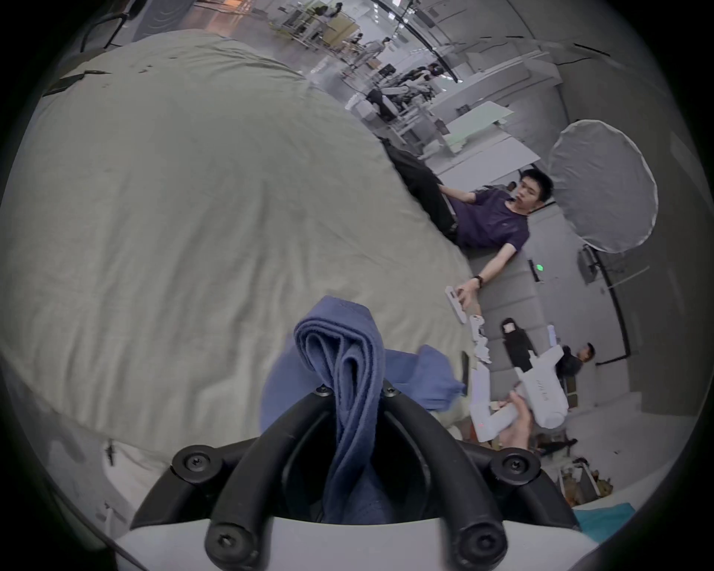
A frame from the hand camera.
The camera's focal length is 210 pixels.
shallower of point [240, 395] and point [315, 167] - point [240, 395]
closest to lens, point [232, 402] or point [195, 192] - point [232, 402]
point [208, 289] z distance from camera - 0.216 m
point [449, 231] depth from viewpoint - 1.028 m
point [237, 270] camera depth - 0.251 m
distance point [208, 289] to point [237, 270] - 0.048 m
